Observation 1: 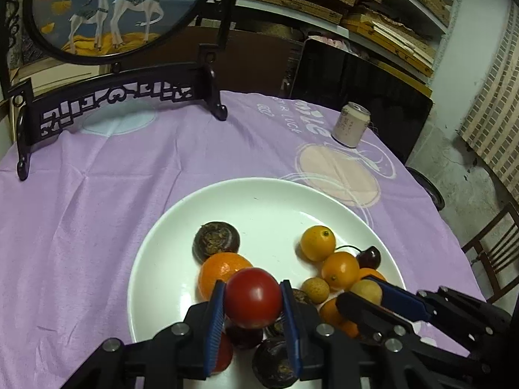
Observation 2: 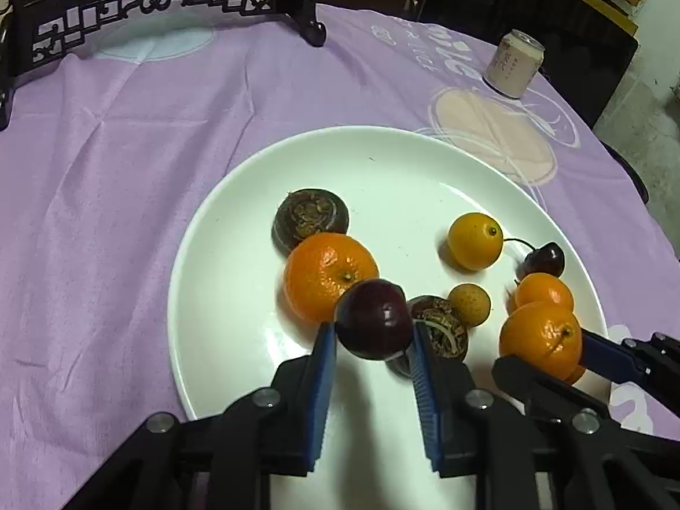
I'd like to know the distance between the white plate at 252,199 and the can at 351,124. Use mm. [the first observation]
Looks like 317 mm.

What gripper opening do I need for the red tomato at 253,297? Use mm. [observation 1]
Just about 27 mm.

